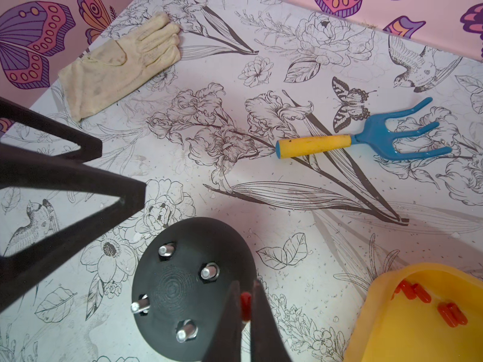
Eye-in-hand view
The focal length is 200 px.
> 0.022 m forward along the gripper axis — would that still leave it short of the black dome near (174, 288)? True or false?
true
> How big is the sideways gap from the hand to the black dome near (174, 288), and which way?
0.054 m left
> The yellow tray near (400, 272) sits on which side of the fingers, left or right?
right
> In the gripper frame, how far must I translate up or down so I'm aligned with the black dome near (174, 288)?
0.049 m down
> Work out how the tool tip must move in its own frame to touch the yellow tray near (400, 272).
0.142 m right / 0.069 m down / 0.070 m forward
